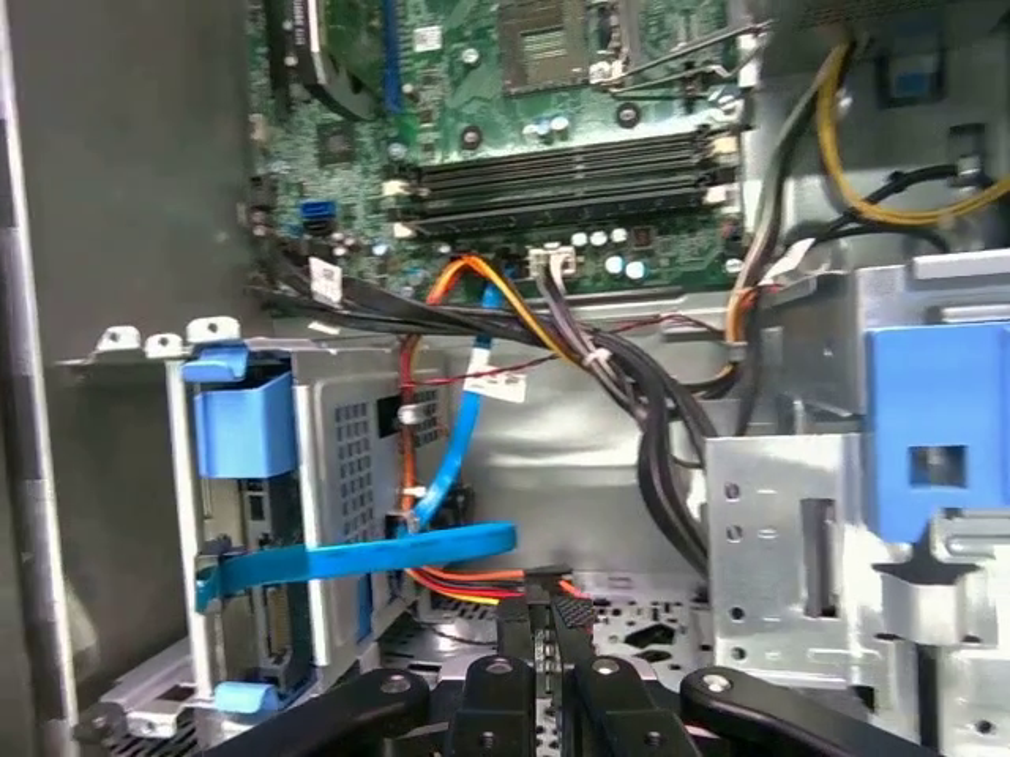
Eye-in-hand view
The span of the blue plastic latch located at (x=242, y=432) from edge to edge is 2.8 centimetres.
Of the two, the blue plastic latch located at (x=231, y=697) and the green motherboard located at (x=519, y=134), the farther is the green motherboard.
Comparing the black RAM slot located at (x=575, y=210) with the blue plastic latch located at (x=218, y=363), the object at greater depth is the black RAM slot.
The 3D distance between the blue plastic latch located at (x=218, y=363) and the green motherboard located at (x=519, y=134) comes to 18.8 centimetres.
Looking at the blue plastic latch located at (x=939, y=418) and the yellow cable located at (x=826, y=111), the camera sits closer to the blue plastic latch.
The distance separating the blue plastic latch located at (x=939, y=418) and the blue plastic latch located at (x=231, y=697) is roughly 19.9 centimetres.
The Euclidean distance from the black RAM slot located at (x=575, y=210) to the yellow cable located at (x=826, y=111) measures 10.6 centimetres.
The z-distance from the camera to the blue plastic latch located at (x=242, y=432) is 18.3 centimetres.
